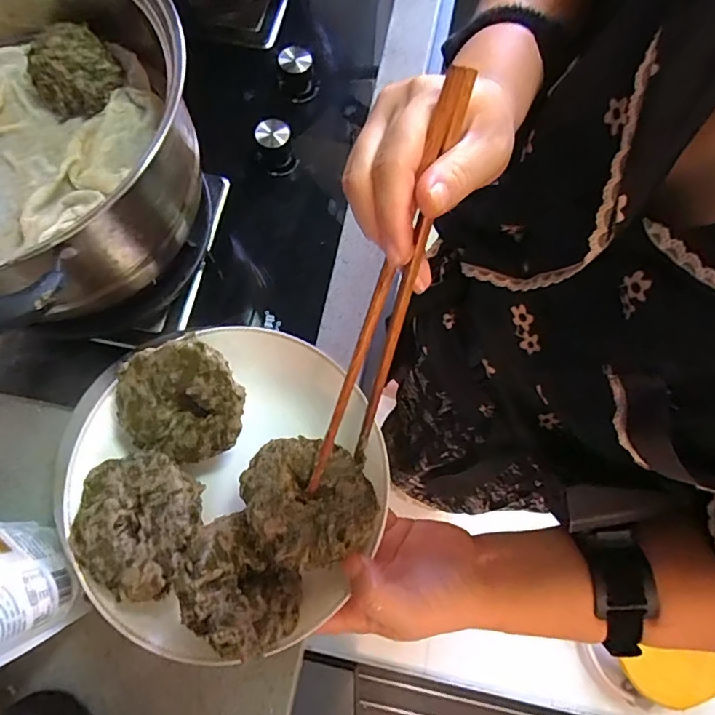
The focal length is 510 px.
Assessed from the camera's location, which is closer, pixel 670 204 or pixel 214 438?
pixel 670 204

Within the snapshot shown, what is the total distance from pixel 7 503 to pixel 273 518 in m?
0.368

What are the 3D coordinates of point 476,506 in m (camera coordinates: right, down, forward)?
(0.129, 0.162, 0.555)

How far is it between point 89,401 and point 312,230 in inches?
11.51

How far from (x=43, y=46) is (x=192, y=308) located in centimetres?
24.9

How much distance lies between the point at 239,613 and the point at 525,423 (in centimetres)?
21.9

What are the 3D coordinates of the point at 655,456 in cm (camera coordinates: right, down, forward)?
(15.7, 5.2, 26.9)

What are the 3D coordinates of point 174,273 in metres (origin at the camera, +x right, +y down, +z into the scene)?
(-0.176, -0.081, 0.490)

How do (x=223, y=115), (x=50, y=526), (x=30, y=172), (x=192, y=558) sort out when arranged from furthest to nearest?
(x=223, y=115), (x=50, y=526), (x=30, y=172), (x=192, y=558)

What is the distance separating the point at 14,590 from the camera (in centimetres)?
36.8

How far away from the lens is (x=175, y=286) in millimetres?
496

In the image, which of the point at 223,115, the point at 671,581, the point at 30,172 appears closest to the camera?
the point at 671,581

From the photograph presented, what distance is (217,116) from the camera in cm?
59.5

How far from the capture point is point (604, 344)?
0.283 m

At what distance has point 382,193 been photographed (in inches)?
9.19

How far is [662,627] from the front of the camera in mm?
309

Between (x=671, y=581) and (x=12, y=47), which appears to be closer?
(x=671, y=581)

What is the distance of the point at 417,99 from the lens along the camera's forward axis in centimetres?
23.4

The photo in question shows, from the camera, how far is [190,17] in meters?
0.629

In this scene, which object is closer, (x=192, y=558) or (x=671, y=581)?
(x=192, y=558)

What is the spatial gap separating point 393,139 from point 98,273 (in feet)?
0.858

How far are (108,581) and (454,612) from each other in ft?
0.671

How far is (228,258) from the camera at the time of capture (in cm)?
56.7
